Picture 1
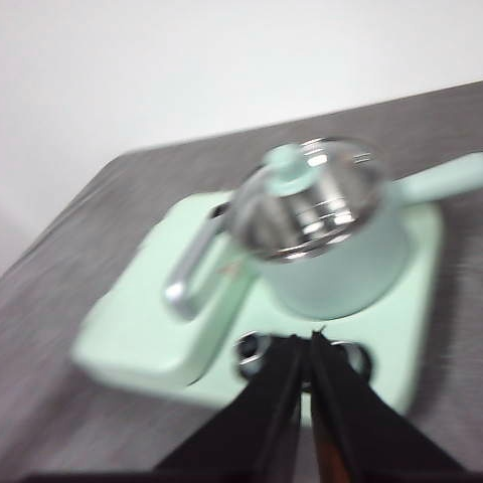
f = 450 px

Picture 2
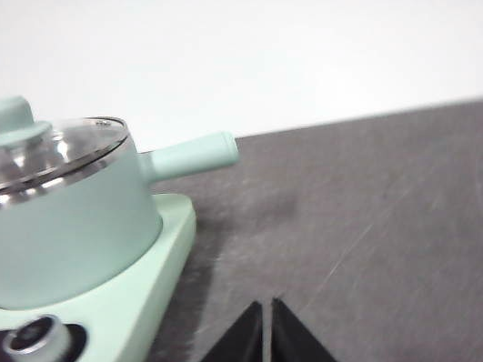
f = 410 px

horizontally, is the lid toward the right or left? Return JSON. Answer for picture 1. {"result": "right"}
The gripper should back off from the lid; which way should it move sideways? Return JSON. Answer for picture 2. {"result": "right"}
